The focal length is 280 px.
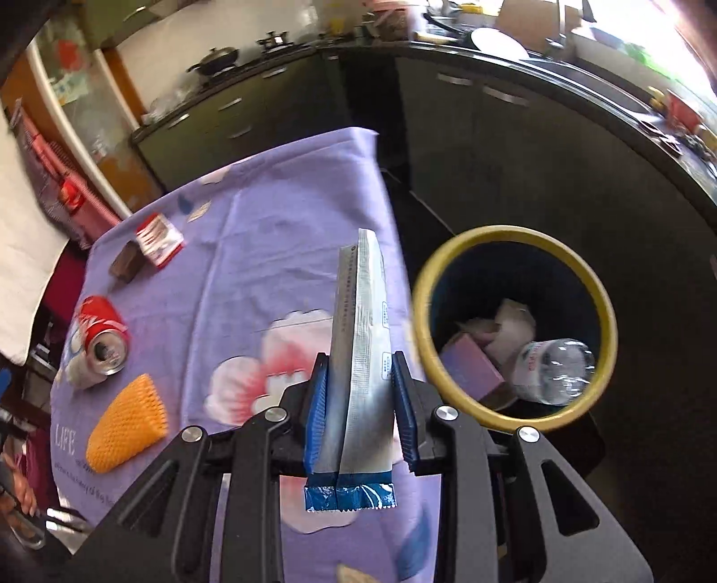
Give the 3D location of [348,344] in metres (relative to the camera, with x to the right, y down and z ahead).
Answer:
(-0.003, 0.019, 0.110)

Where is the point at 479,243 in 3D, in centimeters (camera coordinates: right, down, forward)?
(14.4, -6.1, 29.5)

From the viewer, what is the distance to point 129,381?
8.92 inches

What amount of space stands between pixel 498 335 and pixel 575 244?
38.7cm

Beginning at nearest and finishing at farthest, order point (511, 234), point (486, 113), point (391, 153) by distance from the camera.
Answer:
point (511, 234) < point (486, 113) < point (391, 153)

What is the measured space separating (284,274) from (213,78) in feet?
6.32

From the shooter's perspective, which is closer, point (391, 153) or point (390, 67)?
point (390, 67)

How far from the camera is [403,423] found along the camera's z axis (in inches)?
3.26

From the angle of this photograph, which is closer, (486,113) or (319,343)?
(319,343)

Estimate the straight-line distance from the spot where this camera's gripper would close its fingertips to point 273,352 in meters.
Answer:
0.11

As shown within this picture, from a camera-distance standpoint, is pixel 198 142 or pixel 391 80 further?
pixel 198 142

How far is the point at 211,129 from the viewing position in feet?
4.27

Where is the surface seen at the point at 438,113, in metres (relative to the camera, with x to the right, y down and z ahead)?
(0.259, -0.572, 0.700)

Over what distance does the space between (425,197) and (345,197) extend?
0.97 metres

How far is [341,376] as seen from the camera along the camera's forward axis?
0.10 meters

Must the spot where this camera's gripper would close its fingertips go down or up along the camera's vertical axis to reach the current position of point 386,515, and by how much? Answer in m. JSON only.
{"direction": "down", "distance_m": 0.103}

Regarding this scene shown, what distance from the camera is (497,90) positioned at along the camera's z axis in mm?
438

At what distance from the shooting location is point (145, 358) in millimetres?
239

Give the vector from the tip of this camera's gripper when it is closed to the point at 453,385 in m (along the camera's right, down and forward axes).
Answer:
(0.081, 0.039, 0.086)

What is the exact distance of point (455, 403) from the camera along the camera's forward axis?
20.6 centimetres

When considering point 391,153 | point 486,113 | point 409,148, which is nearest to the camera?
point 486,113

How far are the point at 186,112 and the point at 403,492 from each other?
188.1cm

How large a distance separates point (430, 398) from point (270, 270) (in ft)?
0.70

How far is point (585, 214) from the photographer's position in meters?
0.41

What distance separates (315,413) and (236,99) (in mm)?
1808

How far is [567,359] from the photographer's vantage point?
7.44 inches

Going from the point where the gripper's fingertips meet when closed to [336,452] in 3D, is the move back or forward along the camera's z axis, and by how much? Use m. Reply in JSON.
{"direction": "back", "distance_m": 0.043}
